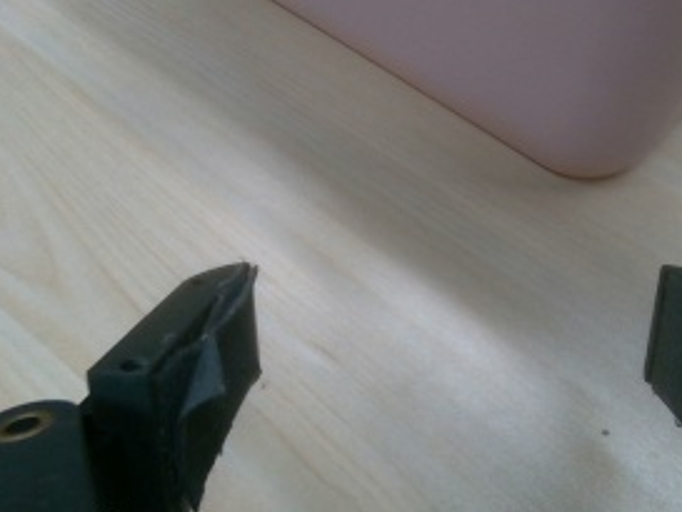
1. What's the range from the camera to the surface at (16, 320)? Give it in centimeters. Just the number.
15.9
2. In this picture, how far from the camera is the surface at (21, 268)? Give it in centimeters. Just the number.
16.8
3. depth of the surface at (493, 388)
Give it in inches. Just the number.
5.0
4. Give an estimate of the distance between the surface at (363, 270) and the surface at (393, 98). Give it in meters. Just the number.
0.063
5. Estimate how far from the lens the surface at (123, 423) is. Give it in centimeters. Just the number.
6.6
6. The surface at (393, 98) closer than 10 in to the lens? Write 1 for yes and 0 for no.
1
